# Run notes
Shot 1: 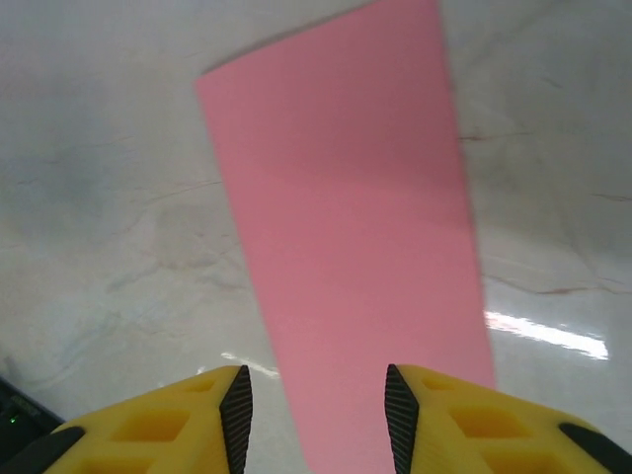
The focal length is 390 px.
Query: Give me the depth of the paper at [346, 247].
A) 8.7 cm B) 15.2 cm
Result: B)
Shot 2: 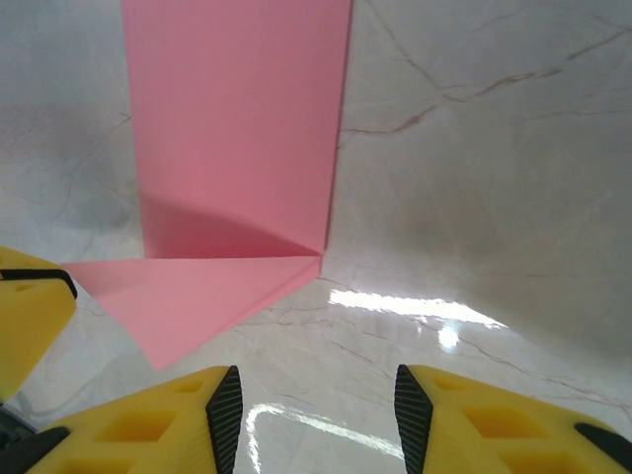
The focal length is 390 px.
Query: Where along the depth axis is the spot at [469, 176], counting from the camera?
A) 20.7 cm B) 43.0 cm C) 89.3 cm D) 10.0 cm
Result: D)
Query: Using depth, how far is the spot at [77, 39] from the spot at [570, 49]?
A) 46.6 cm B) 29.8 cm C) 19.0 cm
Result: C)
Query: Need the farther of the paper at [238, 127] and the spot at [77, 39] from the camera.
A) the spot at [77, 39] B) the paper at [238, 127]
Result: A)
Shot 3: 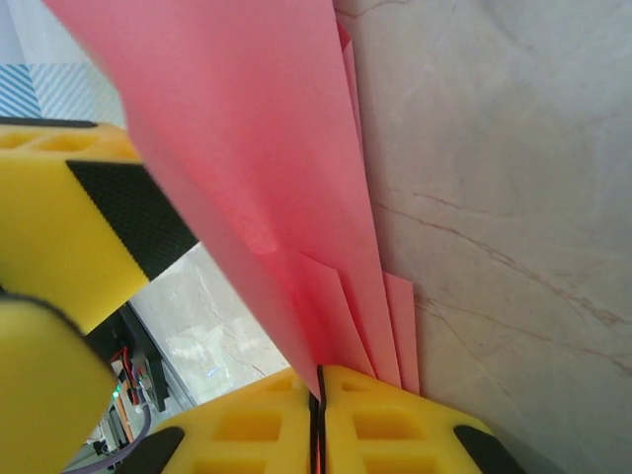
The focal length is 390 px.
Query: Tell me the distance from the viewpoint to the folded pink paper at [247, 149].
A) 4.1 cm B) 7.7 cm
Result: B)
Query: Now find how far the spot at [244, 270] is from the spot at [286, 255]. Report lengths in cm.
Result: 0.9 cm.
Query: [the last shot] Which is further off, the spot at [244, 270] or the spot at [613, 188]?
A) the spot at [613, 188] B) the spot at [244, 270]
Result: B)
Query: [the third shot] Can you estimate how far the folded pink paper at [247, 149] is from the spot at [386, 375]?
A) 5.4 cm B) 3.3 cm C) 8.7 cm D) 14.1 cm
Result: A)
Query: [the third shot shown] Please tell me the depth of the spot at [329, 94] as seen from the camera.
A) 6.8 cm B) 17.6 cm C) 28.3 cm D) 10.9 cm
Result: A)
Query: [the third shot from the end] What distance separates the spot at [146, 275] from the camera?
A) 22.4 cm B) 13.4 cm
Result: A)
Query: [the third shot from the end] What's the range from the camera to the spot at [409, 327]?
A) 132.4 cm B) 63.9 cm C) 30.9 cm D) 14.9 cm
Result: D)
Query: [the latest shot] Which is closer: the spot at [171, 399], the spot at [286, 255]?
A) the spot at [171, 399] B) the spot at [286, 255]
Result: B)
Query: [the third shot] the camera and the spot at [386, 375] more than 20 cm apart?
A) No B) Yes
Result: A)
